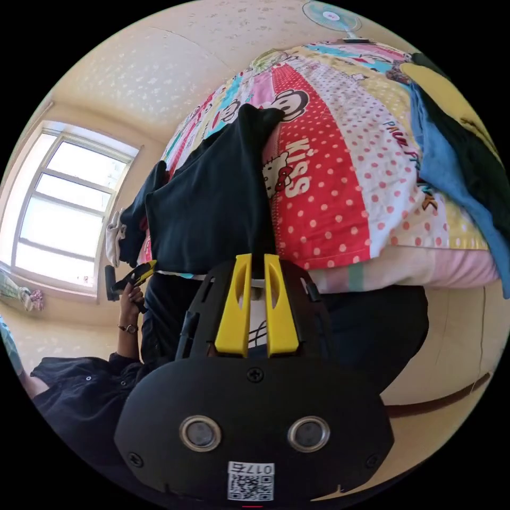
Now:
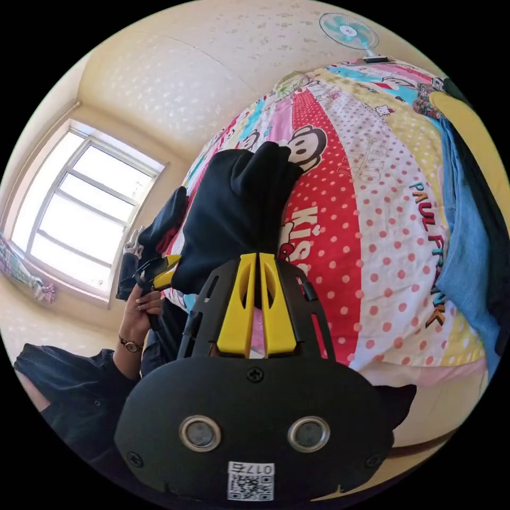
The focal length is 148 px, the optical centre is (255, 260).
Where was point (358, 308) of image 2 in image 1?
[361, 198]
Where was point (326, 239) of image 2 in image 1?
[320, 157]
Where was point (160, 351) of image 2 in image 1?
[153, 325]
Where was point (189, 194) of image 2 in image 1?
[169, 169]
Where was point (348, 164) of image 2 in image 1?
[330, 112]
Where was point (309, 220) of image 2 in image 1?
[302, 148]
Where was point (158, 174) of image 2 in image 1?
[133, 159]
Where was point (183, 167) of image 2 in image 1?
[158, 148]
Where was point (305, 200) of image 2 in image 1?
[296, 135]
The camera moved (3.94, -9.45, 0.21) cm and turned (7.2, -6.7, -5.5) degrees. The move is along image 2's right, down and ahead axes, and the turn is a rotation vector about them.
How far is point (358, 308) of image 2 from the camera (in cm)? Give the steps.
Same point in image 1: (361, 198)
Lens distortion: too large to triangulate
Estimated depth ~ 13.2 cm
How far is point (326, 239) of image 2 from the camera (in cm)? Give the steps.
Same point in image 1: (320, 157)
Lens distortion: too large to triangulate
Estimated depth ~ 18.3 cm
